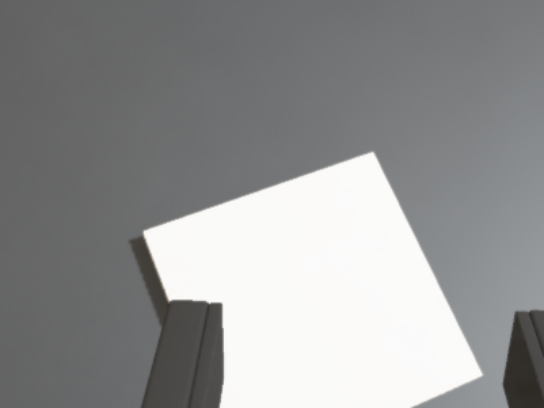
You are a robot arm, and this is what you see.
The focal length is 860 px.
What depth does the camera see the tile at pixel <314, 312> at, in centimeters?
21

Tell me how far into the scene pixel <440, 156> sits, measured from the camera. Measure in centimeters.
24

What's the camera's distance to pixel <103, 171>, in centimeters?
23

Along the viewing direction, how far away is pixel <314, 321>, in centimeters?
21

